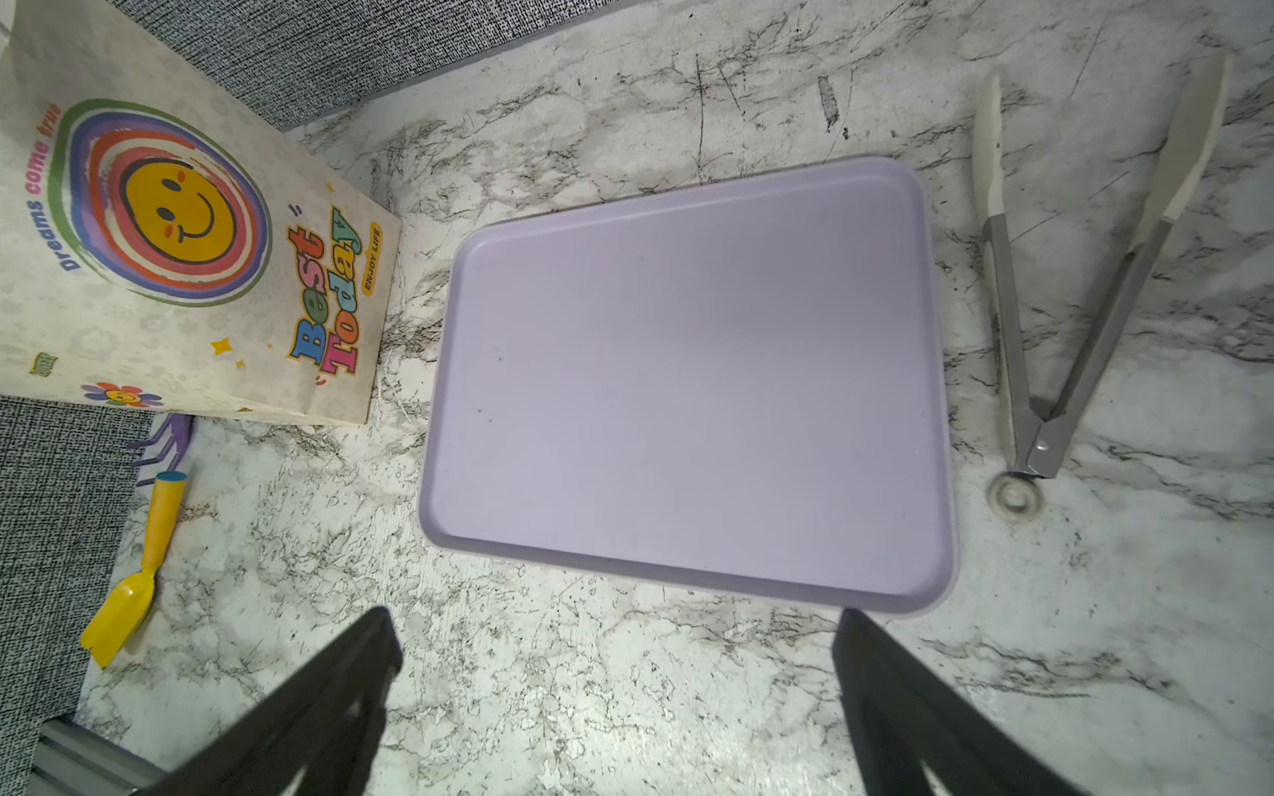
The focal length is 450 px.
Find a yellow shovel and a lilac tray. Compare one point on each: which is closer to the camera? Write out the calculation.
Yellow shovel: pixel (121, 611), depth ≈ 49.3 cm
Lilac tray: pixel (687, 424), depth ≈ 31.7 cm
Depths: 31.7 < 49.3
Answer: lilac tray
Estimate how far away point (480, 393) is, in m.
0.390
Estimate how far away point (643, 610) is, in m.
0.305
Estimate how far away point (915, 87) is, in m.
0.311
